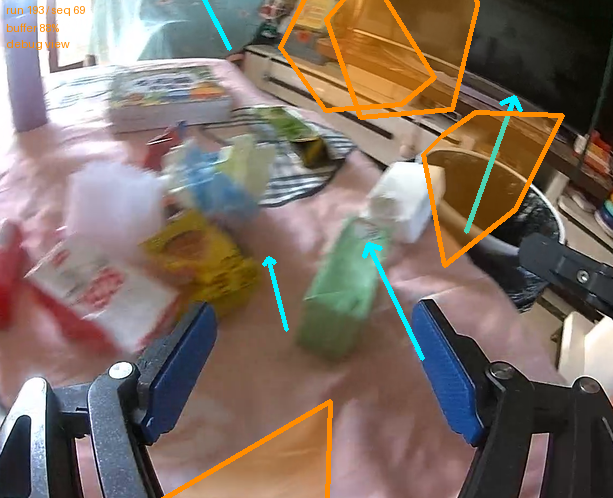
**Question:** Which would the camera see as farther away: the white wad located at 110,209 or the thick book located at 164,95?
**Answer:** The thick book.

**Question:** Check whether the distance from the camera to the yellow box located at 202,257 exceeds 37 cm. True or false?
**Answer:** False.

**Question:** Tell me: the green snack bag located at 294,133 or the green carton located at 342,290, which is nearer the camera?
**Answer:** The green carton.

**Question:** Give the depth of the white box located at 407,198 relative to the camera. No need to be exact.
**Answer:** 26 cm.

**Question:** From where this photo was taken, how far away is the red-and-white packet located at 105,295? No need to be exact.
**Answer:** 16 cm.

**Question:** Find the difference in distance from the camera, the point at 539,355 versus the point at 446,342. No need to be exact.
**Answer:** 12 cm.

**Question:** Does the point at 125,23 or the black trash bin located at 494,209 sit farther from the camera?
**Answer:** The point at 125,23.

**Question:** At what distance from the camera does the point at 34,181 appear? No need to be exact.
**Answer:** 25 cm.

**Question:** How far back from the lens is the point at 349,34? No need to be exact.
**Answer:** 124 cm.

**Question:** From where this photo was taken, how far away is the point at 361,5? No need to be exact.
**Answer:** 107 cm.

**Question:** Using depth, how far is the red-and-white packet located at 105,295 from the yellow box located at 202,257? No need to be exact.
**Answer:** 6 cm.

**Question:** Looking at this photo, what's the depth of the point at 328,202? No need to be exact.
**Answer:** 31 cm.

